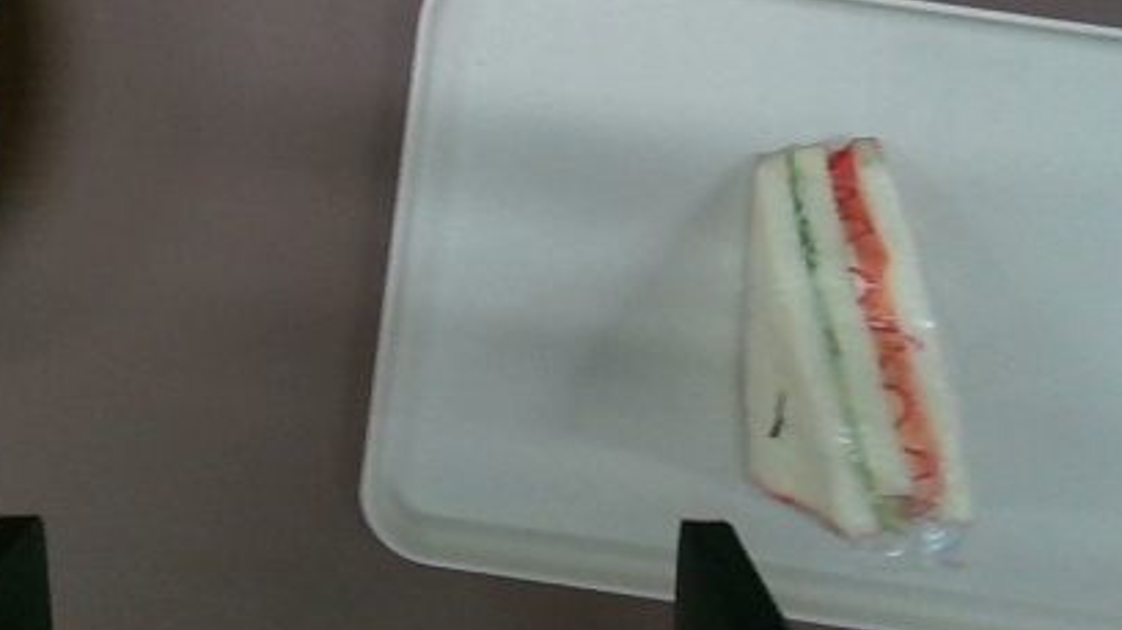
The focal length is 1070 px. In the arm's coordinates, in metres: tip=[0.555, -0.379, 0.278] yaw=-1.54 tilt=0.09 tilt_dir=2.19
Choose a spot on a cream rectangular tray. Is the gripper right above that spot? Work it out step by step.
Cream rectangular tray: pixel (1104, 204)
Spot straight below the gripper: (464, 175)
Offset right in the image ≈ 0.251 m
Offset up in the image ≈ -0.012 m
Image right, in the arm's axes = (cos(yaw), sin(yaw)) = (cos(-1.54), sin(-1.54)) = (0.031, -1.000)
Image up, in the arm's axes = (-sin(yaw), cos(yaw)) = (1.000, 0.031)
Move = offset right × image right + offset up × image up = 0.251 × (0.031, -1.000) + (-0.012) × (1.000, 0.031) = (-0.004, -0.251) m
Goal = tip + move = (0.555, -0.379) + (-0.004, -0.251) = (0.551, -0.630) m
Length of the move = √((-0.004)² + (-0.251)²) = 0.251 m
Lined up (within 0.02 m)? 0.251 ≥ 0.02, so no
